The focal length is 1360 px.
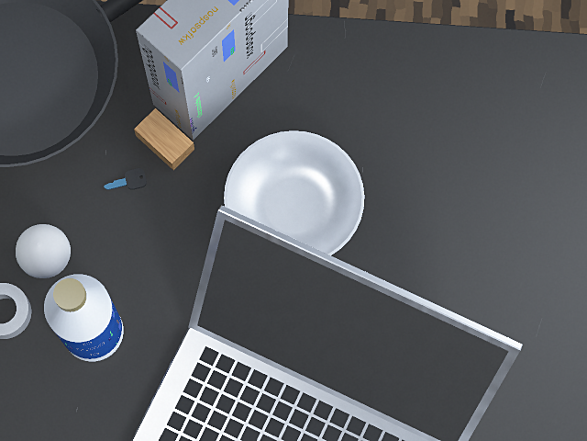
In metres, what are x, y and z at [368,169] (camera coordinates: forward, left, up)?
(1.506, -0.083, 0.057)

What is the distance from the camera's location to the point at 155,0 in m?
2.473

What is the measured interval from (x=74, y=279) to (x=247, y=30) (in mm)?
316

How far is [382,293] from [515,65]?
39.3 centimetres

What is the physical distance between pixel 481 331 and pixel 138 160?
0.454 metres

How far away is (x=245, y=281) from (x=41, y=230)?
23.5 cm

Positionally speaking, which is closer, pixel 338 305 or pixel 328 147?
pixel 338 305

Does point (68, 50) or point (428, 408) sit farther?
point (68, 50)

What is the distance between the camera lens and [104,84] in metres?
1.507

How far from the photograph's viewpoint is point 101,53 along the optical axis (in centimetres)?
152.3

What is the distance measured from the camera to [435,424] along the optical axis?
1388 mm

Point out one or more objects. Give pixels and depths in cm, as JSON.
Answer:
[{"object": "bottle", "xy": [83, 317], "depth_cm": 130.6}, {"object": "block", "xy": [164, 139], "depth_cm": 148.9}]

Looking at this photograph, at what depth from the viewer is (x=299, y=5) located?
2474mm

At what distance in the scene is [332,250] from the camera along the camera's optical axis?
1446mm

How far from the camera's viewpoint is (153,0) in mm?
2473

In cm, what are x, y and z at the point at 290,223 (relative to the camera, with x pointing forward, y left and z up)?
(148.3, 0.4, -0.4)

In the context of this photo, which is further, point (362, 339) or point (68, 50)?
point (68, 50)

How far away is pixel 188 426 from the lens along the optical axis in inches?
55.55
